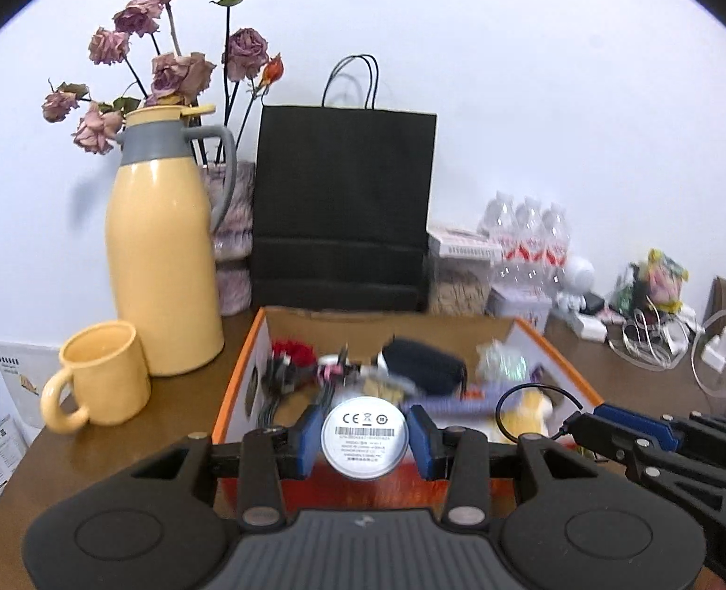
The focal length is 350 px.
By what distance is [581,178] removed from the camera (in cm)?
60.9

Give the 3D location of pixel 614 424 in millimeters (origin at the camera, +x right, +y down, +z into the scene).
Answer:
(135, 65, 141)

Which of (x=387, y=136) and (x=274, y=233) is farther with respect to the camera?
(x=274, y=233)

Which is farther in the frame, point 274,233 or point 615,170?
point 615,170

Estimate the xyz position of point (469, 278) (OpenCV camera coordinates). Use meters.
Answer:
(0.170, -0.028, 0.541)

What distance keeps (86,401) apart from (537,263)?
0.73m

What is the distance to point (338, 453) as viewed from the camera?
0.13 m

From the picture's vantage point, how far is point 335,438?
0.443ft

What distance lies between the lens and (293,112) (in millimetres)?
453

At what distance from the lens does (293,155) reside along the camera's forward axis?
0.47 m

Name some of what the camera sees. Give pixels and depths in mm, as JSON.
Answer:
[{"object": "small round white plastic puck", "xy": [365, 437], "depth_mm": 135}, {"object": "cluttered orange cardboard box", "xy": [238, 382], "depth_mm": 269}]

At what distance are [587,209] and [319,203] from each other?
1.875 feet

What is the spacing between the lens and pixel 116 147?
51.4 centimetres

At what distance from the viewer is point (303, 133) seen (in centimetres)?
46.3

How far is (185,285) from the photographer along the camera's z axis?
364 mm

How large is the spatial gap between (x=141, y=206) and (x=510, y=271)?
1.958 ft

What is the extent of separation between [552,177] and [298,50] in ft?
1.77

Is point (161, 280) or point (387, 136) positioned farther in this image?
point (387, 136)
